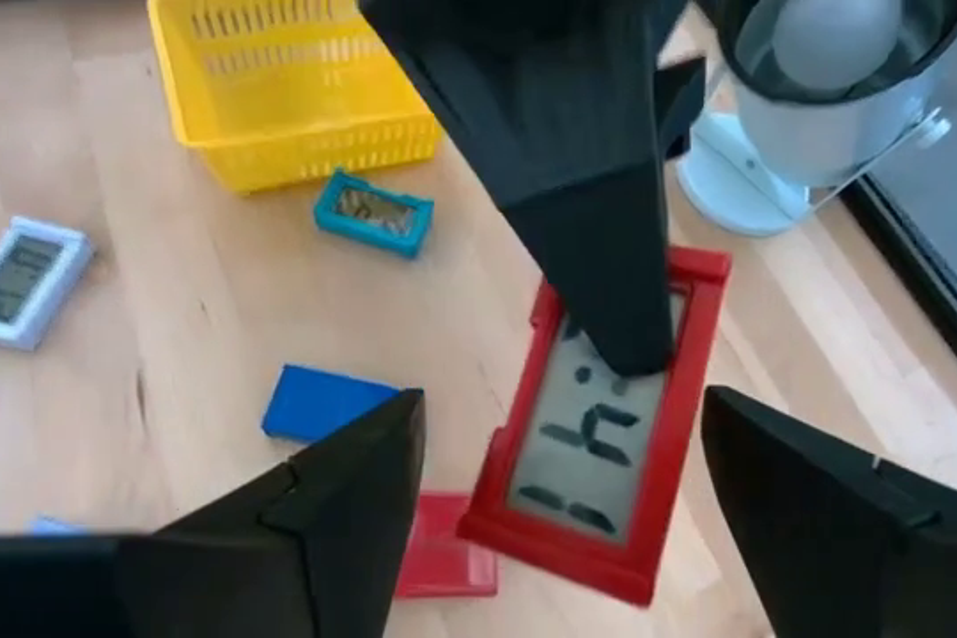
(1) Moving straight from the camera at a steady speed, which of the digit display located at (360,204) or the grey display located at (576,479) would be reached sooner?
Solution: the grey display
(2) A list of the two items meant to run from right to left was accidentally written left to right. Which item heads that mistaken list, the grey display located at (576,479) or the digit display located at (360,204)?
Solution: the digit display
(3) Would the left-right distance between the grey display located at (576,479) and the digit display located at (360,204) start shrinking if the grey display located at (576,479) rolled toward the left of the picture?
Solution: yes
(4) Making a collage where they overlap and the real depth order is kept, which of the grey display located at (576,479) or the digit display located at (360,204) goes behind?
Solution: the digit display
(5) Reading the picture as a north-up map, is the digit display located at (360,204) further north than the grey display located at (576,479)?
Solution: yes
